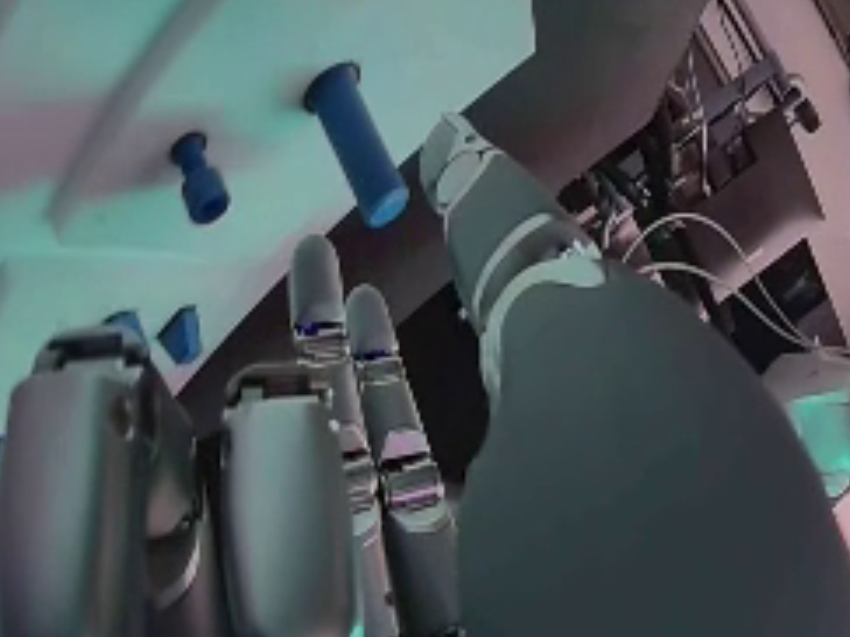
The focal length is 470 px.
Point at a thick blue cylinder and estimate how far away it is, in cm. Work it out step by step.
Pixel: (337, 103)
Endpoints: (324, 74), (388, 222)
Apparent size = sqrt((388 - 324)^2 + (222 - 74)^2) = 161 px
Actual size: about 4.4 cm
Distance from the camera = focal length * actual size / apparent size = 470 * 4.4 / 161 = 12.8 cm
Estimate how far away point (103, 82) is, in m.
0.08
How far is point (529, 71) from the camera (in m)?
0.25
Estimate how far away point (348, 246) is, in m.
0.30
